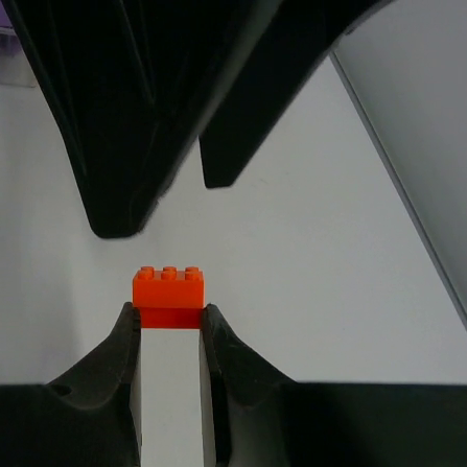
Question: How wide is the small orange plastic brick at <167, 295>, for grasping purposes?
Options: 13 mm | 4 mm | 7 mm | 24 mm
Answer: 24 mm

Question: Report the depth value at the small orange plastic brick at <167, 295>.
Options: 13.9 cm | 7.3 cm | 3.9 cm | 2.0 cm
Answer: 13.9 cm

